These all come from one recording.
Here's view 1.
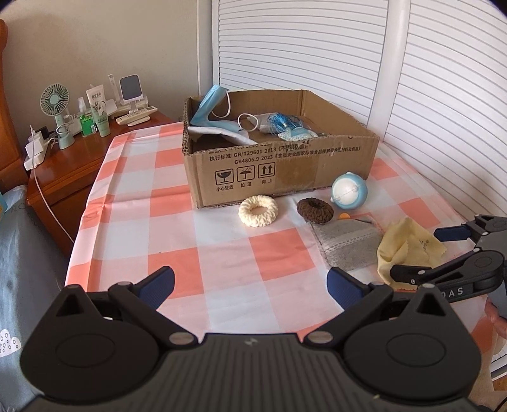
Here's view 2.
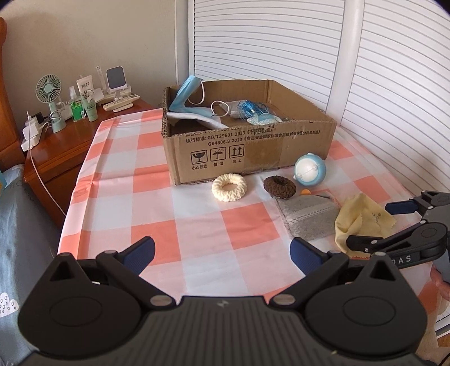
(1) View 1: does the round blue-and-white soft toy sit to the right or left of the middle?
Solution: right
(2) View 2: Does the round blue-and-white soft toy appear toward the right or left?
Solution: right
